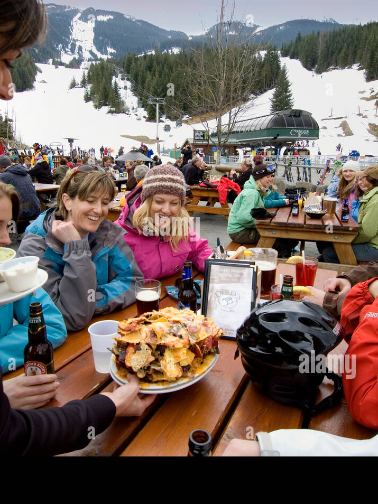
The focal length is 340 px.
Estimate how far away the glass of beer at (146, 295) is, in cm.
204.3
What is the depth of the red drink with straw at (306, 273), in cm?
265.6
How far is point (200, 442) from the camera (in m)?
0.971
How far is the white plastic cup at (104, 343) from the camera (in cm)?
160.8
